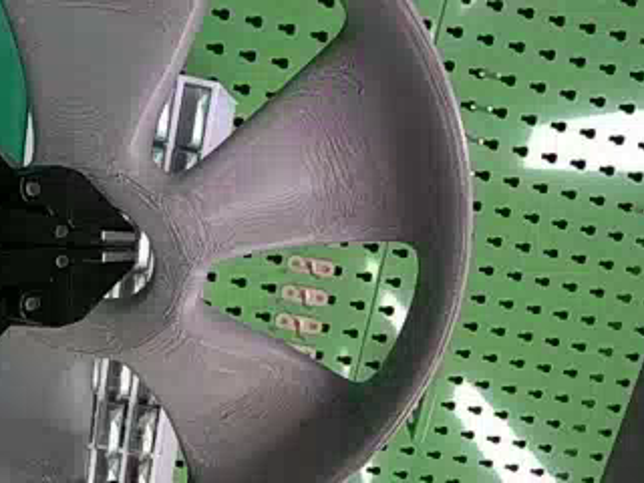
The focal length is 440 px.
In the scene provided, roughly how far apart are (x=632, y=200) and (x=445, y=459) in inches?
21.60

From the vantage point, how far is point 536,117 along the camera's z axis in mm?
695

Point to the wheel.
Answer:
(314, 159)

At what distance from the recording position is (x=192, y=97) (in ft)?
1.684

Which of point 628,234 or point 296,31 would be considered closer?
point 296,31

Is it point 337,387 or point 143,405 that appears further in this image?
point 143,405

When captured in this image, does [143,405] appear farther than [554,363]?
No

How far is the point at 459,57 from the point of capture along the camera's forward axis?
2.203 feet

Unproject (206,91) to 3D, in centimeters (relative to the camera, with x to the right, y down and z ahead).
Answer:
(-13.8, -17.8, 51.2)

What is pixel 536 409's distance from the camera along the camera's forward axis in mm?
781

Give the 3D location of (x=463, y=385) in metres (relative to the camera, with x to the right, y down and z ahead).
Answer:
(0.247, 0.252, 0.764)

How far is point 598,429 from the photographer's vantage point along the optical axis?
79.6cm

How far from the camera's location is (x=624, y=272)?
0.747m

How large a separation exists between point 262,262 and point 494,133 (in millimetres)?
421

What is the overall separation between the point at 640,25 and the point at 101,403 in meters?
0.958

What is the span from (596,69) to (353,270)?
492 millimetres

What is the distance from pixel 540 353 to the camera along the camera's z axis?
76.3 centimetres

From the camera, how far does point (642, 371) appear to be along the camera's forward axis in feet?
2.821
